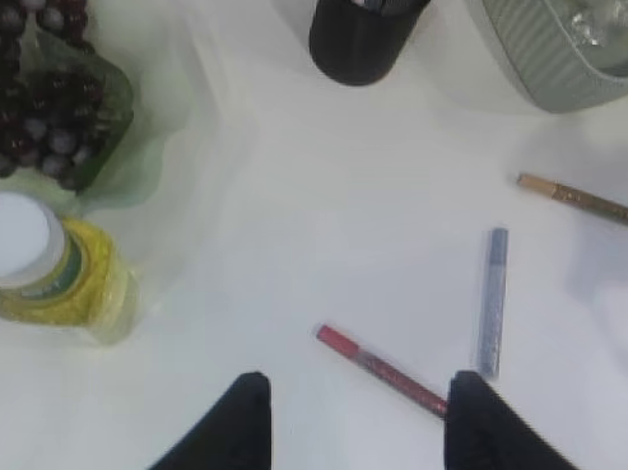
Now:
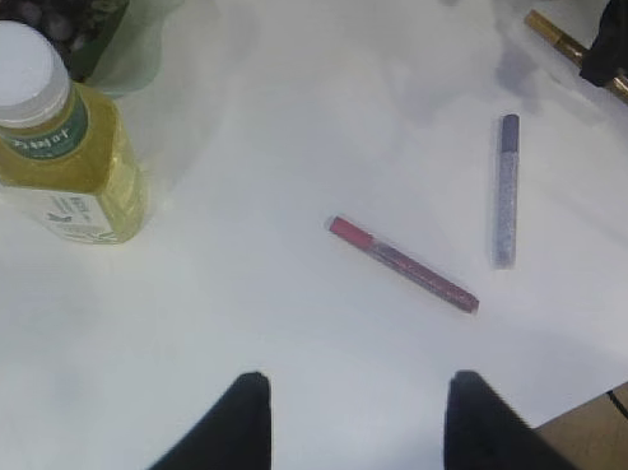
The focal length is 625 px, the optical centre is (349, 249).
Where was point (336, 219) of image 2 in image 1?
[324, 327]
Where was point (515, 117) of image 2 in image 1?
[504, 232]
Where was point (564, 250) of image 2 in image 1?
[548, 363]
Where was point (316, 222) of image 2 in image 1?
[303, 328]
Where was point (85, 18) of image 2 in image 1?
[90, 131]
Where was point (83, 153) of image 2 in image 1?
[75, 294]
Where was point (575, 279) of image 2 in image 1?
[557, 393]
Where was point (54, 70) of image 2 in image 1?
[50, 237]
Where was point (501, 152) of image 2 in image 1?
[489, 264]
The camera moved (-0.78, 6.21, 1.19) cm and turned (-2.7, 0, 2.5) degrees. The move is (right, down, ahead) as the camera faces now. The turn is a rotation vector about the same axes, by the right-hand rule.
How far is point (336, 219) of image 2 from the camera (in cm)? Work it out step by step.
In image 1: (324, 327)
Lens distortion: small
Corrected for the turn = (324, 327) rotated by (2.7, 0, -2.5) degrees = (327, 298)
Parallax in y = 298 − 219 = 79 px
Pixels from centre = 298 − 249 = 49 px
Depth = (focal length × move down − pixels from centre × move ahead) / parallax = (625 × 6.21 − 49 × 1.19) / 79 = (3881.25 − 58.31) / 79 = 3822.94 / 79 = 48.4 cm
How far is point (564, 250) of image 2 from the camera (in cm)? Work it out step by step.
In image 1: (548, 363)
Lens distortion: small
Corrected for the turn = (548, 363) rotated by (2.7, 0, -2.5) degrees = (551, 324)
Parallax in y = 324 − 250 = 74 px
Pixels from centre = 324 − 249 = 75 px
Depth = (focal length × move down − pixels from centre × move ahead) / parallax = (625 × 6.21 − 75 × 1.19) / 74 = (3881.25 − 89.25) / 74 = 3792 / 74 = 51.2 cm
